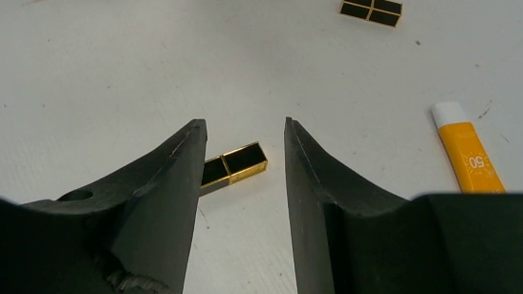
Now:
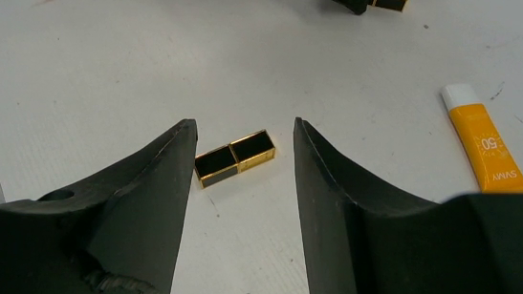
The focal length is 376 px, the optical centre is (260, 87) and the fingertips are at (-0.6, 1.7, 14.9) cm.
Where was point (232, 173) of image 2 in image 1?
[224, 184]
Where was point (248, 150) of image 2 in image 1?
[240, 162]
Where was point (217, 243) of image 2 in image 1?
[206, 256]
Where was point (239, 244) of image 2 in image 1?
[229, 257]
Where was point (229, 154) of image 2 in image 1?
[221, 165]
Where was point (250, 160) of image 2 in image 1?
[242, 173]
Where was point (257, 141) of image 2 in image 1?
[250, 153]
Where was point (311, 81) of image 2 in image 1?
[304, 93]
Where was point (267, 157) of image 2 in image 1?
[259, 170]
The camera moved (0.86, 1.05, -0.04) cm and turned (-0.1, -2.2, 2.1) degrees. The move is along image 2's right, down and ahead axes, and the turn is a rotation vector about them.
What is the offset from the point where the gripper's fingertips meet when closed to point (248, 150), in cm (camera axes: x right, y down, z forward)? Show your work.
Match in image 1: (240, 162)
Lens distortion: small
Corrected for the turn = (240, 162) rotated by (0.1, 2.2, -2.1) degrees = (257, 162)
Disparity in y = 162 − 150 = 12 px
Pixels from centre = 162 − 87 = 75 px
Depth = (focal length × move down − pixels from centre × move ahead) / disparity = (376 × 1.05 − 75 × (-0.04)) / 12 = (394.8 − (-3)) / 12 = 397.8 / 12 = 33.1 cm
Right of the camera = (x − centre x) × depth / focal length = (248 − 260) × 33.1 / 376 = -1.1 cm
Down from the camera = (y − centre y) × depth / focal length = (150 − 87) × 33.1 / 376 = 5.5 cm
Offset = (right, down, depth) − fingertips = (-1.1, 5.5, 33.1) − (-0.6, 1.7, 14.9) = (-0.5, 3.8, 18.2) cm
If I closed now, would that point be between the fingertips? no
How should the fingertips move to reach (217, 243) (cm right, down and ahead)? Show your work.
Match in image 1: (206, 256)
Lens distortion: small
Corrected for the turn = (206, 256) rotated by (0.1, 2.2, -2.1) degrees = (227, 256)
Disparity in y = 256 − 243 = 13 px
Pixels from centre = 256 − 87 = 169 px
Depth = (focal length × move down − pixels from centre × move ahead) / disparity = (376 × 1.05 − 169 × (-0.04)) / 13 = (394.8 − (-6.76)) / 13 = 401.56 / 13 = 30.9 cm
Right of the camera ≈ -3.6 cm
Down from the camera ≈ 13.0 cm
Offset = (right, down, depth) − fingertips = (-3.6, 13.0, 30.9) − (-0.6, 1.7, 14.9) = (-3.0, 11.3, 16.0) cm
If I closed now, would that point be between the fingertips? no
